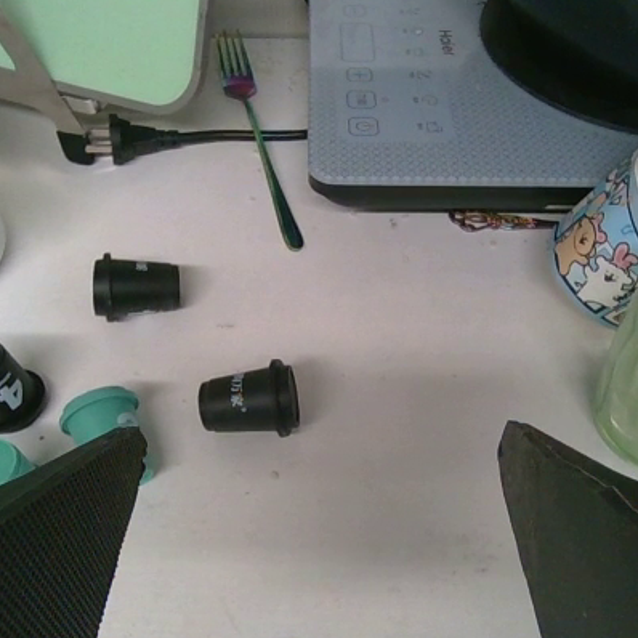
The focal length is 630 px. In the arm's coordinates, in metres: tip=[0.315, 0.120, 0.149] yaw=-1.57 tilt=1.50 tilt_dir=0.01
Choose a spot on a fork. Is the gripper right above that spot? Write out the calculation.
Fork: pixel (238, 74)
Spot straight below the gripper: (317, 608)
Offset right in the picture ~ -0.062 m
Offset up in the picture ~ 0.372 m
Picture right, in the arm's axes = (cos(yaw), sin(yaw)) = (cos(-1.57), sin(-1.57)) = (0.001, -1.000)
Picture up, in the arm's axes = (-sin(yaw), cos(yaw)) = (1.000, 0.001)
Move = offset right * picture right + offset up * picture up = -0.062 * (0.001, -1.000) + 0.372 * (1.000, 0.001) = (0.372, 0.062) m
Goal = tip + move = (0.315, 0.120) + (0.372, 0.062) = (0.687, 0.182) m
Length of the move = sqrt(0.372**2 + 0.062**2) = 0.377 m
Lined up (within 0.02 m)? 0.377 >= 0.02, so no
